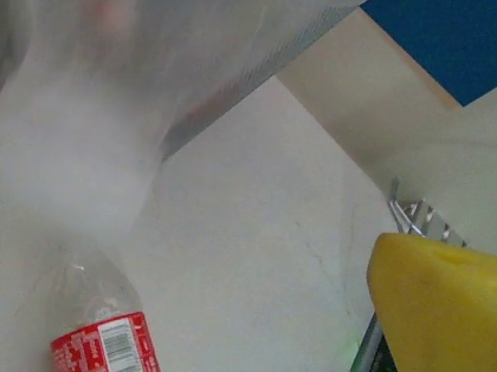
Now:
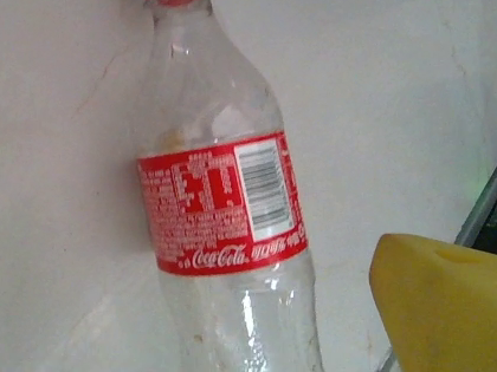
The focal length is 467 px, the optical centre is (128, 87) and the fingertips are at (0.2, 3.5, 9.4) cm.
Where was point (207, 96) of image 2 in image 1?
[91, 294]
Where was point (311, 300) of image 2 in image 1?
out of view
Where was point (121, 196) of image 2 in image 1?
out of view
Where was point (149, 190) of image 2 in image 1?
[55, 365]
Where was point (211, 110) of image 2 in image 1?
[93, 303]
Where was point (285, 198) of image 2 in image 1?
[137, 359]
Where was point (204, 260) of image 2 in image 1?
out of view
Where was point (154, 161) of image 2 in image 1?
[56, 342]
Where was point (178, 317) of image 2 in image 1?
out of view
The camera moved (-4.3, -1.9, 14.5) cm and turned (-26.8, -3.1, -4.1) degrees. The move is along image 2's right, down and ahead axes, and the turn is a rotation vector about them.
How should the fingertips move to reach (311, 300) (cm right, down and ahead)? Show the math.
In image 1: out of view, so can't triangulate
Depth ≈ 17.9 cm
Right of the camera ≈ 7.1 cm
Down from the camera ≈ 8.3 cm
From the fingertips = (right, down, depth) − fingertips = (7.1, 8.3, 17.9) − (0.2, 3.5, 9.4) = (6.9, 4.8, 8.5) cm
Would closing now pinch that exact spot? no
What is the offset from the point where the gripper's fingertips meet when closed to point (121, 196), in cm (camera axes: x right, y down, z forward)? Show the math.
In image 1: out of view, so can't triangulate
Depth ≈ 20.8 cm
Right of the camera = (x − centre x) × depth / focal length = (121 − 128) × 20.8 / 467 = -0.3 cm
Down from the camera = (y − centre y) × depth / focal length = (196 − 87) × 20.8 / 467 = 4.9 cm
From the fingertips = (right, down, depth) − fingertips = (-0.3, 4.9, 20.8) − (0.2, 3.5, 9.4) = (-0.5, 1.4, 11.4) cm
Would closing now pinch that exact spot? no
